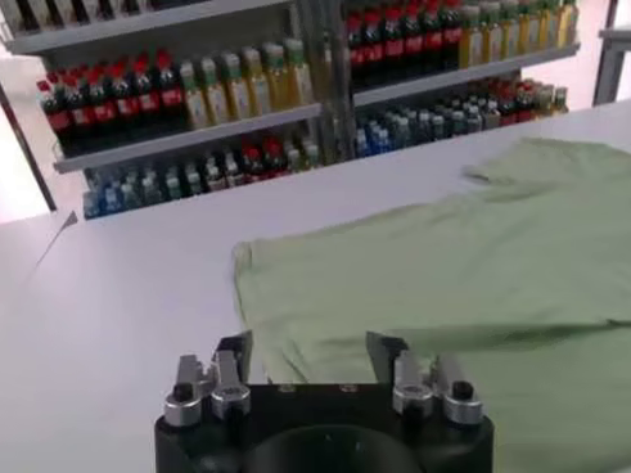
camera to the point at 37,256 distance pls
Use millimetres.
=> 557 millimeters
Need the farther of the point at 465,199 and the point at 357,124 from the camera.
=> the point at 357,124
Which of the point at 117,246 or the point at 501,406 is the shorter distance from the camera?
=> the point at 501,406
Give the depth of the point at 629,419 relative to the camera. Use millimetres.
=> 264 millimeters
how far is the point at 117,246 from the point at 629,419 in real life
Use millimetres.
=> 552 millimeters
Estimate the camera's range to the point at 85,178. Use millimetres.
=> 1662 millimeters
